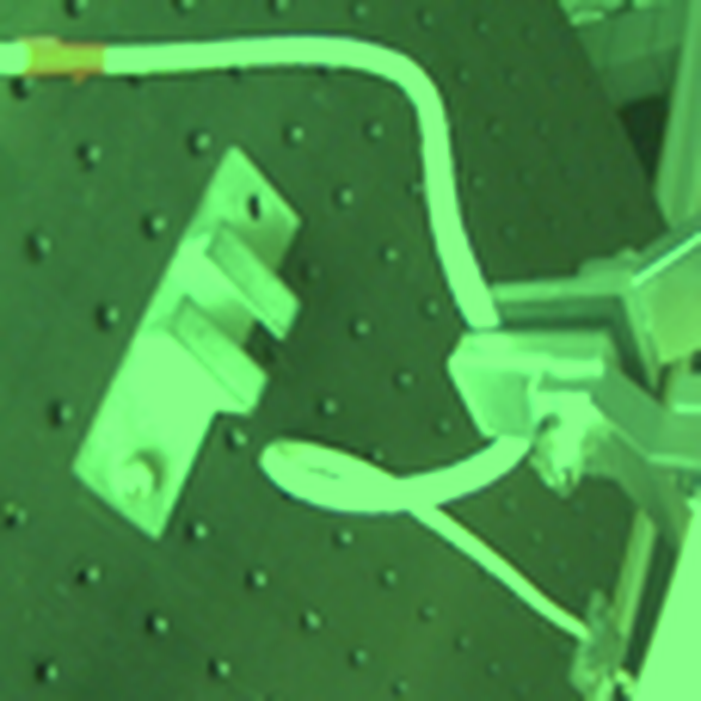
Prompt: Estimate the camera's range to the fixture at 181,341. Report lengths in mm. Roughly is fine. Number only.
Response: 162

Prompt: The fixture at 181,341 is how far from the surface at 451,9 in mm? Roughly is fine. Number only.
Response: 169

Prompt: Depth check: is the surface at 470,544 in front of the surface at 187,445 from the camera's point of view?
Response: no

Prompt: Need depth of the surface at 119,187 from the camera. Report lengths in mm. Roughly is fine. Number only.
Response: 179

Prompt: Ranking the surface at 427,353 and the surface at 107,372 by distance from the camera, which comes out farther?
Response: surface at 427,353

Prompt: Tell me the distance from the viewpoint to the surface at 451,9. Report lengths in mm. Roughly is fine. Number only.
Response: 261

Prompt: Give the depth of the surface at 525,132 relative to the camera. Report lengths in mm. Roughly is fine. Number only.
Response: 289

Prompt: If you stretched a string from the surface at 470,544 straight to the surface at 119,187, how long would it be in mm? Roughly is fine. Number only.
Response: 165

